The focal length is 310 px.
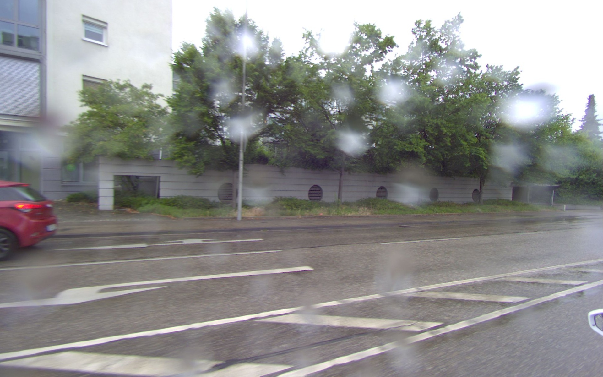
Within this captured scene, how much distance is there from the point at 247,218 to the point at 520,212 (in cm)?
1594

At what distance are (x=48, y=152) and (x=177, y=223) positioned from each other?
9.02 m

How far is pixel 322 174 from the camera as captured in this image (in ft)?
58.1

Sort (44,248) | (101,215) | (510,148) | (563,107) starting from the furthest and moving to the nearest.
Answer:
(563,107) > (510,148) > (101,215) > (44,248)

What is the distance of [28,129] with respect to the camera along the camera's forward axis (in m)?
13.6

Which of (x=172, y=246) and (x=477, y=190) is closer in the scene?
(x=172, y=246)

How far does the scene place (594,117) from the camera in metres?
57.6

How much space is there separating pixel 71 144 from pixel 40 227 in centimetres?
776

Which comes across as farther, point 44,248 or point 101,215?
point 101,215

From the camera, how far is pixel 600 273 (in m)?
5.89

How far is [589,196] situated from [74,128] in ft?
127

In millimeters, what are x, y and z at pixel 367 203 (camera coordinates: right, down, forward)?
(3419, 652, 16576)

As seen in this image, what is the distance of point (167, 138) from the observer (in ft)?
38.7

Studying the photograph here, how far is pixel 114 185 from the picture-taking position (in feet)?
50.9

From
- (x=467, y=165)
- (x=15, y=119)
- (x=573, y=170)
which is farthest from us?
(x=573, y=170)

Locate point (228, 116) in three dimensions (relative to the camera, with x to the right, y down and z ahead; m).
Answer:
(-3.40, -3.21, 13.91)

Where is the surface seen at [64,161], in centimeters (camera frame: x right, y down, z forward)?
(-1127, -134, 1457)

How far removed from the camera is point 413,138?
15726 mm

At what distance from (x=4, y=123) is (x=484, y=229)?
784 inches

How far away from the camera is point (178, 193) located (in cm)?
1378

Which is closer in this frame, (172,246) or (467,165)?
(172,246)

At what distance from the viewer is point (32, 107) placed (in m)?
13.2

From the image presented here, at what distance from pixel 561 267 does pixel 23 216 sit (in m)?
10.6
